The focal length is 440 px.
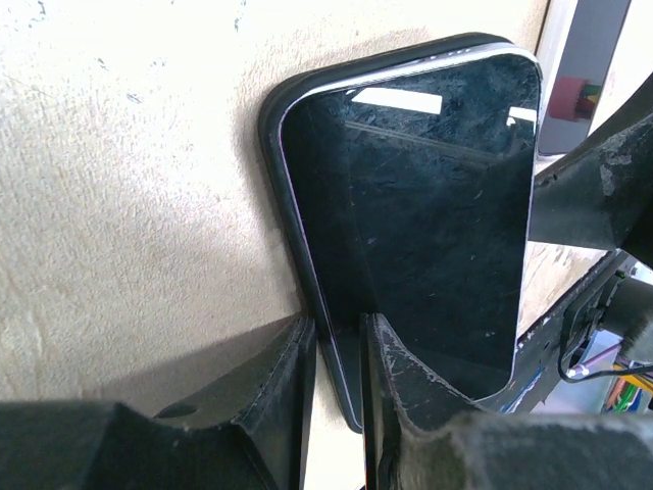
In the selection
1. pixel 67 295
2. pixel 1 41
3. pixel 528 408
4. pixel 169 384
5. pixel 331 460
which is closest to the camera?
pixel 1 41

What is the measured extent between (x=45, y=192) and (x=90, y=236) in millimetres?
12

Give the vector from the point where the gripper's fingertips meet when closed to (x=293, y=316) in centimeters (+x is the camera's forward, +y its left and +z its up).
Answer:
(0.0, 1.6, 0.2)

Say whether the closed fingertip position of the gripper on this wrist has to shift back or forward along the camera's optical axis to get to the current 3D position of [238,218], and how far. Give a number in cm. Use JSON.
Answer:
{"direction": "back", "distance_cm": 2.8}

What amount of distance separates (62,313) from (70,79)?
0.159ft

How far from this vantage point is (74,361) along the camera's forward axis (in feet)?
0.342

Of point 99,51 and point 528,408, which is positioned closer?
point 99,51

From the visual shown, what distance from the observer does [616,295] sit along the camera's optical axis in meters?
0.423

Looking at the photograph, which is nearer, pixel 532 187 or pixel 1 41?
pixel 1 41

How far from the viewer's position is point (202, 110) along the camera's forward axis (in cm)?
10.3

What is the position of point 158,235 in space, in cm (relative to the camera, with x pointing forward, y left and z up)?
(10.7, 3.9, 0.2)

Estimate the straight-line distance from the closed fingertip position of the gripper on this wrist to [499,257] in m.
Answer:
0.061

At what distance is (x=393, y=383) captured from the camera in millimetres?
85

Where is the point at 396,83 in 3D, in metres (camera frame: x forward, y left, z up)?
(0.111, -0.018, 0.041)

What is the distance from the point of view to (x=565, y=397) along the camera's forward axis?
1.683 feet

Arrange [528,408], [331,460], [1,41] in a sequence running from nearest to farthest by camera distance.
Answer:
[1,41]
[331,460]
[528,408]

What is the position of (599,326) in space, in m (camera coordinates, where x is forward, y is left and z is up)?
(0.440, -0.290, -0.086)

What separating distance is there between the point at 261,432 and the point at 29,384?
62mm

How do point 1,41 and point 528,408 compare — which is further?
point 528,408

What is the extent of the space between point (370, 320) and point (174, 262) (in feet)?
0.191

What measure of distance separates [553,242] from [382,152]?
0.310 feet

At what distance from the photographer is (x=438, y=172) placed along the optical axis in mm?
127

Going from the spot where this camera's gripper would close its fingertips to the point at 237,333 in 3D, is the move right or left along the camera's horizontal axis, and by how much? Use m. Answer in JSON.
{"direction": "left", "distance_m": 0.031}

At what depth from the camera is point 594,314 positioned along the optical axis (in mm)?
413

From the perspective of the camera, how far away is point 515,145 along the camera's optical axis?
0.130m

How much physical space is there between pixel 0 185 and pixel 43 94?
0.060 feet

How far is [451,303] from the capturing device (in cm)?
15.5
